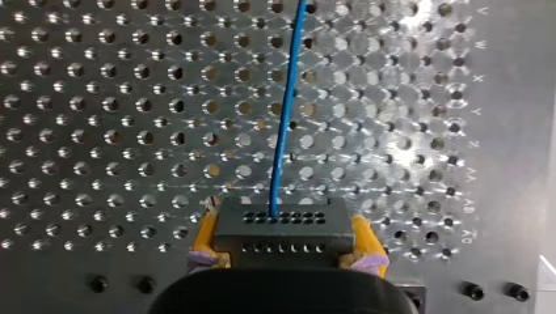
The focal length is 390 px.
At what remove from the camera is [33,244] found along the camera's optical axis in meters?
0.252

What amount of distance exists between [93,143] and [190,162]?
0.198 ft

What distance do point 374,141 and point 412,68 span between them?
49 millimetres

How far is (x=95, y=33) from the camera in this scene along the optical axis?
0.236m

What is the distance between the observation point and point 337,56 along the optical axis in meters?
0.239

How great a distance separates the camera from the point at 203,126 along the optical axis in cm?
24.4

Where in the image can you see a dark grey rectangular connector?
[282, 226]

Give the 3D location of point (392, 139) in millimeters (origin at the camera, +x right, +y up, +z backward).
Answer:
(70, 18, -245)

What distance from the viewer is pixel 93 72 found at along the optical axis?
0.239 meters

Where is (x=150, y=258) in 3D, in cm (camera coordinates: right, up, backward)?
(-8.3, -5.8, -25.3)

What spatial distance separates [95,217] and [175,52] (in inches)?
4.52

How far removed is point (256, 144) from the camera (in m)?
0.245

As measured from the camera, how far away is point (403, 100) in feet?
0.794

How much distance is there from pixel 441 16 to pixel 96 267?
10.40 inches

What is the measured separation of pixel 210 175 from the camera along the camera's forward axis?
24.7cm
